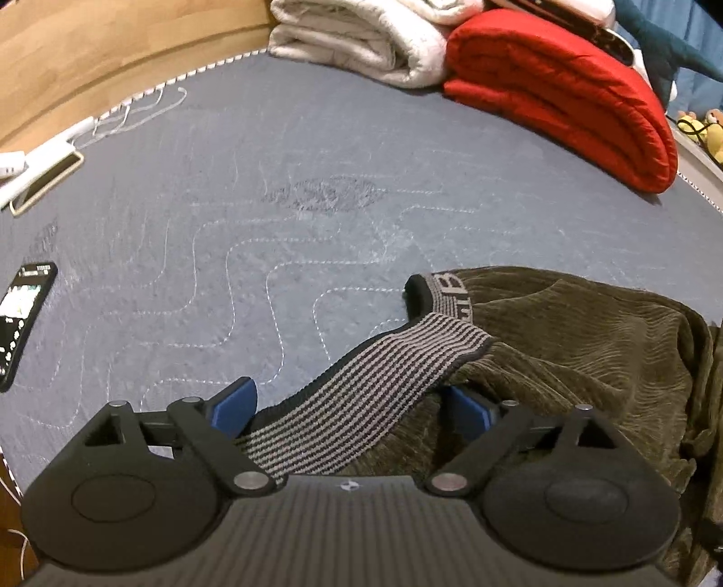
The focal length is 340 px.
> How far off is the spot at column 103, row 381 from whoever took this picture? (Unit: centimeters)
Approximately 22.9 cm
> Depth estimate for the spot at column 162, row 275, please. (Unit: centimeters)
Approximately 30.4 cm
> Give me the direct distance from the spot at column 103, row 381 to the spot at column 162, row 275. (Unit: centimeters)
Approximately 12.7 cm
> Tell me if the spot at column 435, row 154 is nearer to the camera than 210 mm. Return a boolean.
False
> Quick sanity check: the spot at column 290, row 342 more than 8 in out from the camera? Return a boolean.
True
